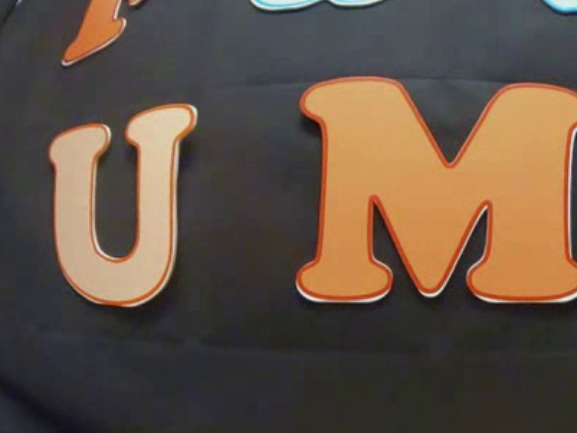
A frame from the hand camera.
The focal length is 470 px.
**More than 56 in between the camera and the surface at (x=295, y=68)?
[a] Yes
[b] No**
[b] No

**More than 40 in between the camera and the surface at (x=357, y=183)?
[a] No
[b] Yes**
[a] No

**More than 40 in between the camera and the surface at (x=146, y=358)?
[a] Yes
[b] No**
[b] No

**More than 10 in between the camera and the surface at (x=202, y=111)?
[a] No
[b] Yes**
[b] Yes

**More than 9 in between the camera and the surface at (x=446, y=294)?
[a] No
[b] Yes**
[b] Yes

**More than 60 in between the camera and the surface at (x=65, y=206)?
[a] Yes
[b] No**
[b] No

